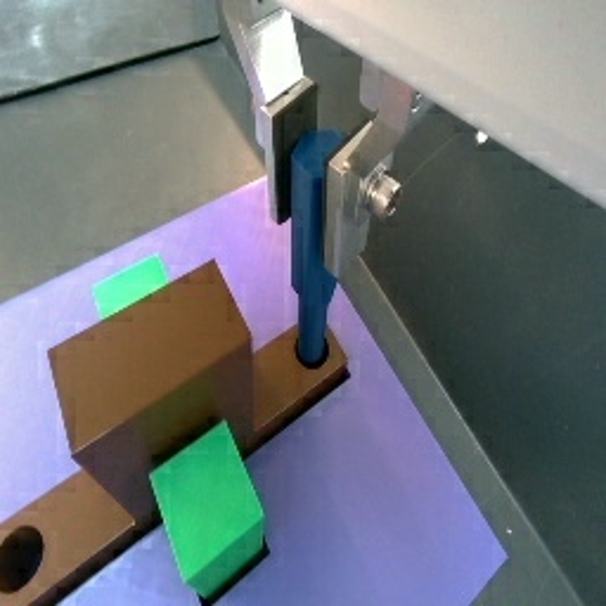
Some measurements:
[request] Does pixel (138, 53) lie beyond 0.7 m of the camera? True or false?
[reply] false
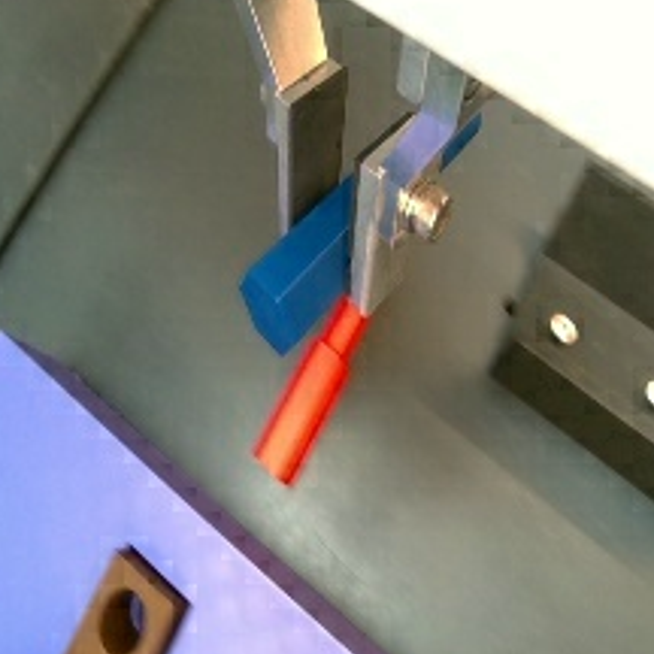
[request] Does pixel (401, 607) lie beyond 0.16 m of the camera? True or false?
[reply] true
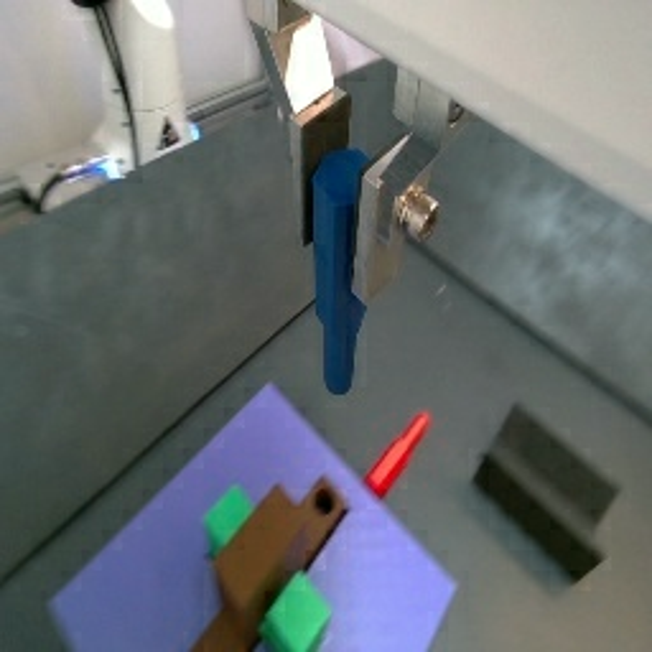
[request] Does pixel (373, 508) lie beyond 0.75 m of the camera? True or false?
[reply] false
